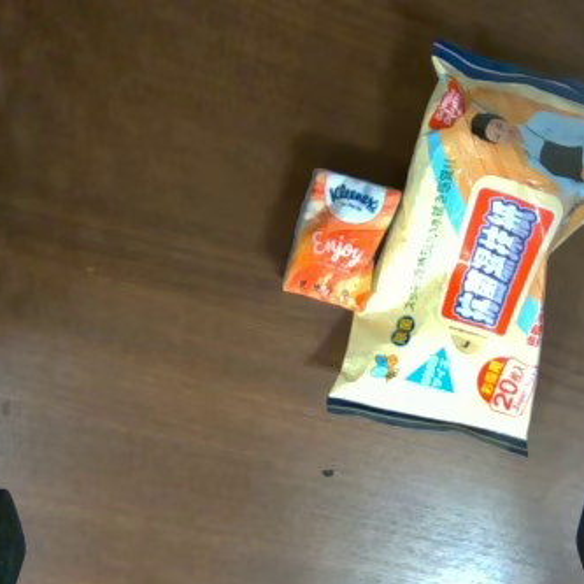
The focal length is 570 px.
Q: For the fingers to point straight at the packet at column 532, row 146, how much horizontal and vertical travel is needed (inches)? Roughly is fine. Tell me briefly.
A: Slide 5 inches right and 1 inch up.
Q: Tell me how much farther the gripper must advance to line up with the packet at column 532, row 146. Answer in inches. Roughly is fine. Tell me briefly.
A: Still 10 inches.
